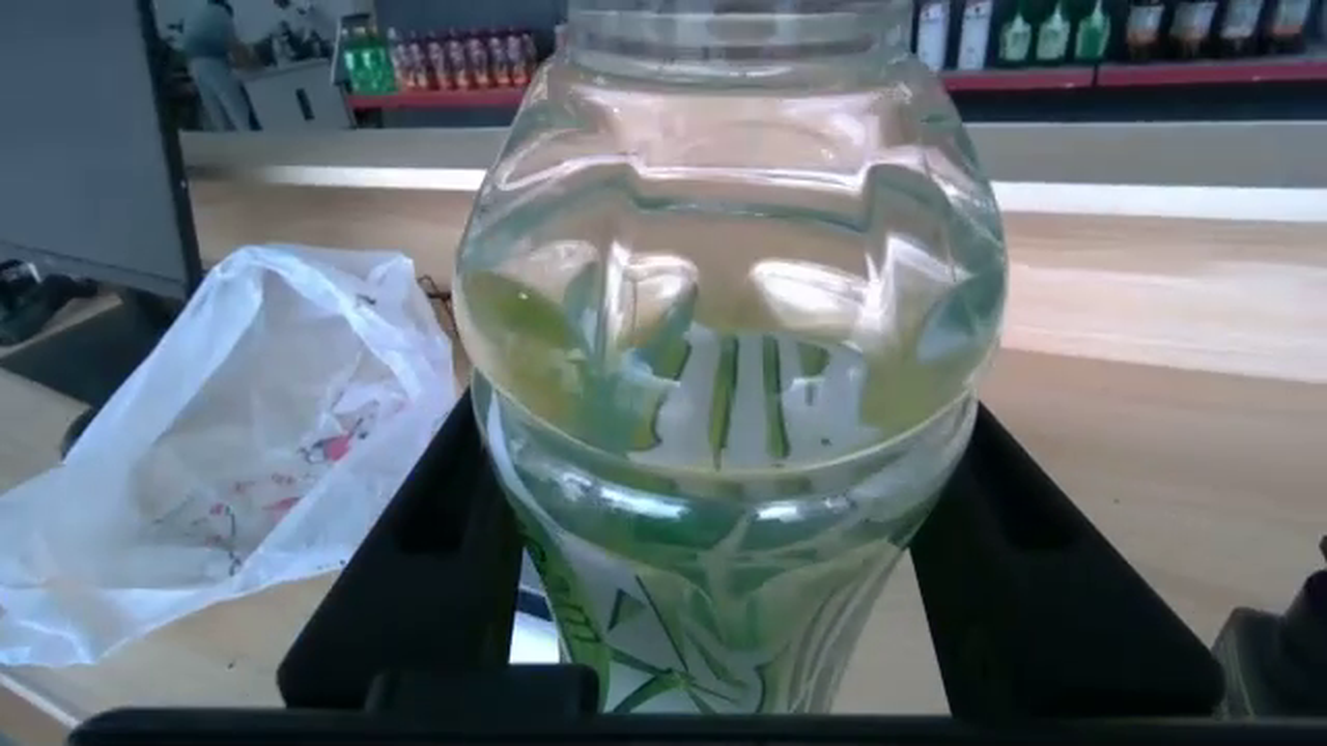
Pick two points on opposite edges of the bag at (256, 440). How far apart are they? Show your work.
Actual span ≈ 33.1 cm
Edge pixels: (49, 664), (414, 270)
Apparent span = √((414 − 49)² + (664 − 270)²) = 537 px
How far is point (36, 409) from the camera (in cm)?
63.0
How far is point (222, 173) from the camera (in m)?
0.709
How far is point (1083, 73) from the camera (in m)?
1.621
